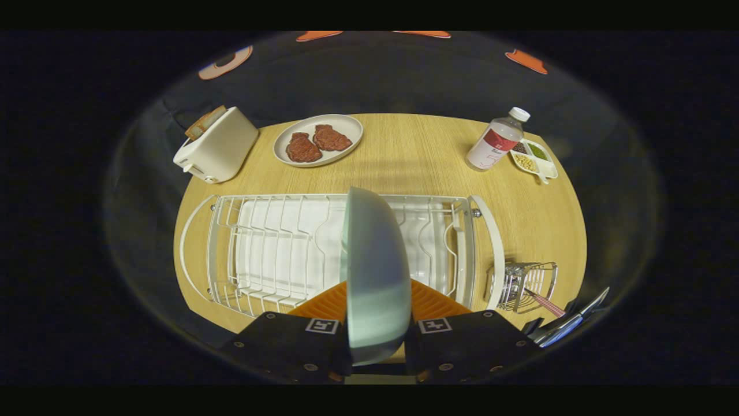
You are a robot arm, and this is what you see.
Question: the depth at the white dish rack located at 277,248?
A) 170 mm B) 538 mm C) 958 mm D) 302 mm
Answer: D

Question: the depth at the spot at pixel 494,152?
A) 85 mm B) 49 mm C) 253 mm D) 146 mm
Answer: C

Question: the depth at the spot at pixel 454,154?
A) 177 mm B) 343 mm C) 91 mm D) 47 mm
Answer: B

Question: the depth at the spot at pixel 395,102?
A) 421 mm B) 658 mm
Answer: A

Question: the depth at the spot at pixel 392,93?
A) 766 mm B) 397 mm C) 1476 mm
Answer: B

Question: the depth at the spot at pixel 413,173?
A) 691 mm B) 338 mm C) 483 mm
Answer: B

